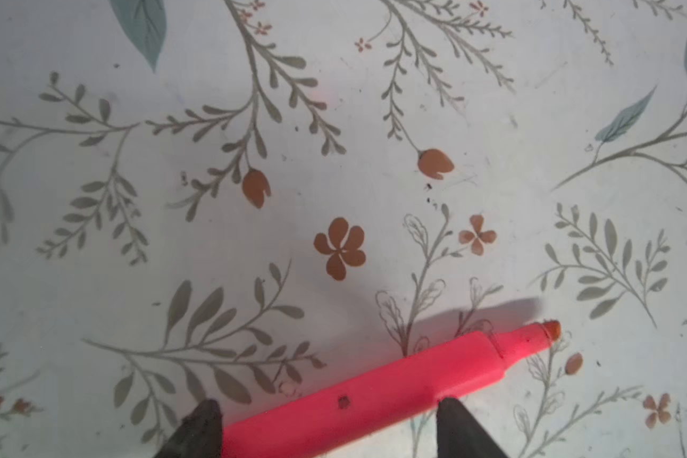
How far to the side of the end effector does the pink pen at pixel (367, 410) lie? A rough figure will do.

right 1 centimeter

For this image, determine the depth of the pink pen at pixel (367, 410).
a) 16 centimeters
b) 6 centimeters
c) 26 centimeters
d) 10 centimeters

d

